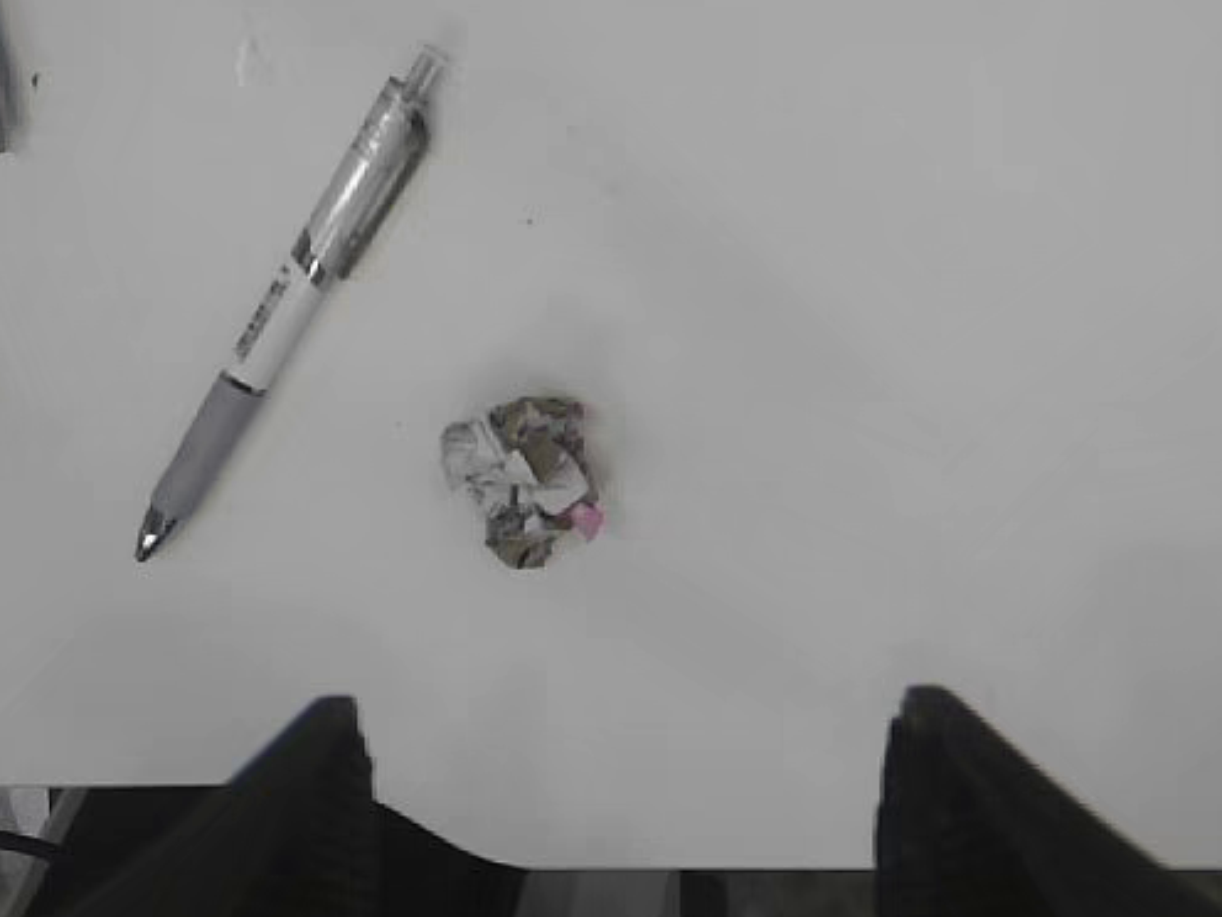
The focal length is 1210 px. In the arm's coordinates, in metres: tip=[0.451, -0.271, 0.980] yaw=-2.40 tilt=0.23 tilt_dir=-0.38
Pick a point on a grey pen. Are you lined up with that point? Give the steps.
Grey pen: at (388, 149)
Where the gripper would land: (678, 406)
Offset right in the image ≈ -0.071 m
Offset up in the image ≈ 0.063 m
Image right, in the arm's axes = (cos(yaw), sin(yaw)) = (cos(-2.40), sin(-2.40)) = (-0.737, -0.675)
Image up, in the arm's axes = (-sin(yaw), cos(yaw)) = (0.675, -0.737)
Move = offset right × image right + offset up × image up = -0.071 × (-0.737, -0.675) + 0.063 × (0.675, -0.737) = (0.095, 0.001) m
Target = tip + move = (0.451, -0.271) + (0.095, 0.001) = (0.546, -0.270) m
Length of the move = √(0.095² + 0.001²) = 0.095 m
Lined up (within 0.02 m)? 0.095 ≥ 0.02, so no
